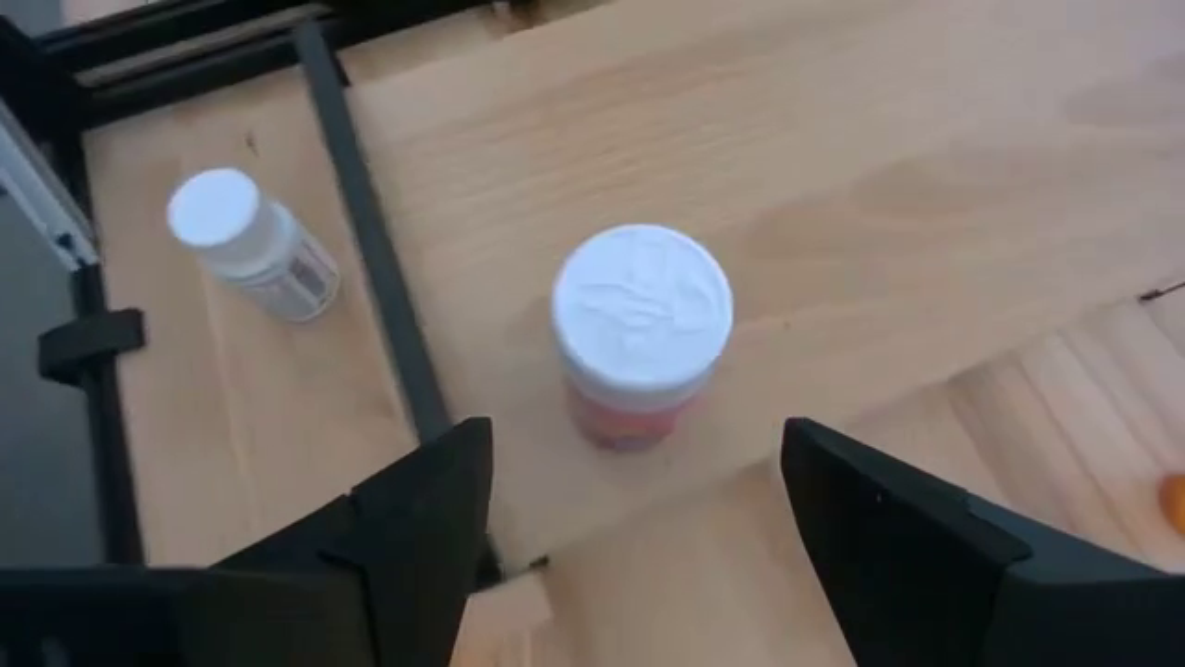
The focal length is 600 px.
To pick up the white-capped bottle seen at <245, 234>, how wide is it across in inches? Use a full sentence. The real width of the white-capped bottle seen at <245, 234> is roughly 1.9 inches.
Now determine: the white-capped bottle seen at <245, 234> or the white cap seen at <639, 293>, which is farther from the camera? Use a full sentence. When the white-capped bottle seen at <245, 234> and the white cap seen at <639, 293> are compared by camera distance, the farther is the white-capped bottle.
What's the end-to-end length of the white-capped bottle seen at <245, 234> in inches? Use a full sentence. The maximum extent of the white-capped bottle seen at <245, 234> is roughly 4.0 inches.
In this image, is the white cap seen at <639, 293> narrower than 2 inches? yes
